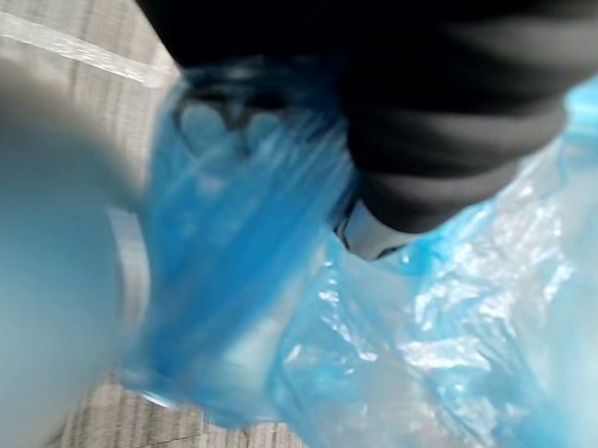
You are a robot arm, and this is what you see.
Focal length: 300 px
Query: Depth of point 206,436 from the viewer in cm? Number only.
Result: 55.7
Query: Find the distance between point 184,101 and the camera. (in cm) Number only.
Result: 8.0
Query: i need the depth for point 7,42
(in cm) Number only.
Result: 44.8
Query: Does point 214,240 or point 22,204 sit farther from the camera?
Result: point 22,204
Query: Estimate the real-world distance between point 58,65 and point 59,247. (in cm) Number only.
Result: 49.3
